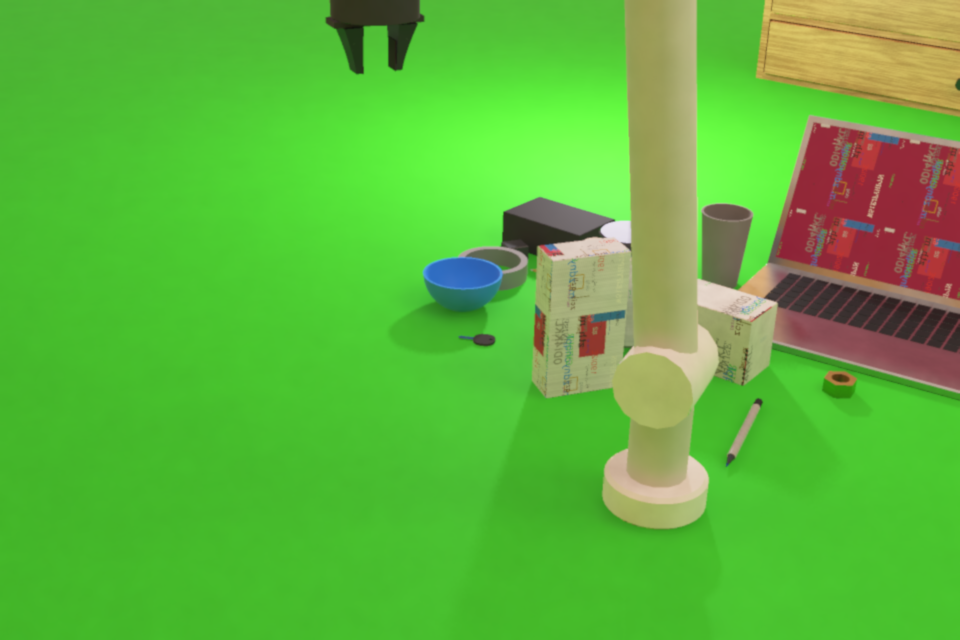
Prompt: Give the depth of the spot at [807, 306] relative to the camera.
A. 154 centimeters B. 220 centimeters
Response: A. 154 centimeters

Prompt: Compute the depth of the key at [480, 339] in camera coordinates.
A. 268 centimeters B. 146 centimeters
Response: B. 146 centimeters

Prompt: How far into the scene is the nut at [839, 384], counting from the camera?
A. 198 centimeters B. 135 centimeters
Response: B. 135 centimeters

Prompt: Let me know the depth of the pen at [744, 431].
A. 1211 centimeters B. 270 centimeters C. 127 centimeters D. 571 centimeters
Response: C. 127 centimeters

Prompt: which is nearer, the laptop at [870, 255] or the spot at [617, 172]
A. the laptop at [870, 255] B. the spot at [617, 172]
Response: A. the laptop at [870, 255]

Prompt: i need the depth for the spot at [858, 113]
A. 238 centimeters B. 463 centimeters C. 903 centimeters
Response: A. 238 centimeters

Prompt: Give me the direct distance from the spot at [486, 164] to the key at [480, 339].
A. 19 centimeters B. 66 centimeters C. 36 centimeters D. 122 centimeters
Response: B. 66 centimeters

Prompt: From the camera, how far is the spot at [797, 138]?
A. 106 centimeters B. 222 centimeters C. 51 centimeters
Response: B. 222 centimeters

